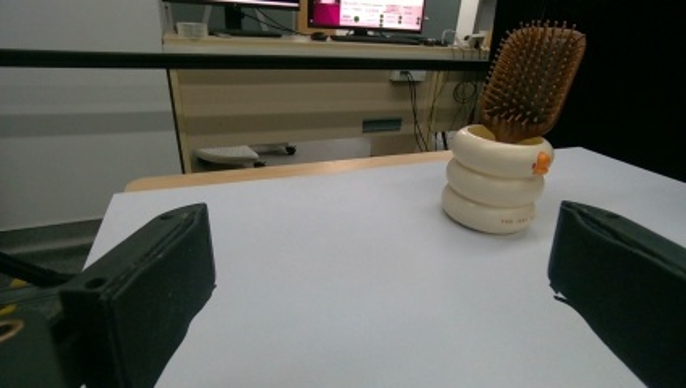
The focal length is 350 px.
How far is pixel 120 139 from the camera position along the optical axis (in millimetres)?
1266

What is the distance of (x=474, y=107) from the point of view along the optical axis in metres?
1.801

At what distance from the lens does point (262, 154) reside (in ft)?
7.416

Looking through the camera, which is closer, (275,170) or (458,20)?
(275,170)

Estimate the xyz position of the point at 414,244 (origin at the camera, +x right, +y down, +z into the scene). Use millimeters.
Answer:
(72, 51, 352)

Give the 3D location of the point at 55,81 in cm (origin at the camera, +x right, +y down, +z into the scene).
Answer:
(-92.8, -36.3, 112.4)

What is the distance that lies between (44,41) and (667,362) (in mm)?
1469

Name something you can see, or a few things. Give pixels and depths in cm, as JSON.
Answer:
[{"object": "cup", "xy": [495, 191], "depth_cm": 35.3}]

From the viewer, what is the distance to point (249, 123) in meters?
1.471

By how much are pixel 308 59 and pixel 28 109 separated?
915 millimetres

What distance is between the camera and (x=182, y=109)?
134.4cm

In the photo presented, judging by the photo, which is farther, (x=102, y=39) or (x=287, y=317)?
(x=102, y=39)

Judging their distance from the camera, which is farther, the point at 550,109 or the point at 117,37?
the point at 117,37

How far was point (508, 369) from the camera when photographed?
22.6cm

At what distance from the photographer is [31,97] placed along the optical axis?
3.659 ft

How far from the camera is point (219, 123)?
1423mm

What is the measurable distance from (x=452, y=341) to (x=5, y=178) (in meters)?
1.535

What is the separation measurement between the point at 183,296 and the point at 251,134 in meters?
1.492
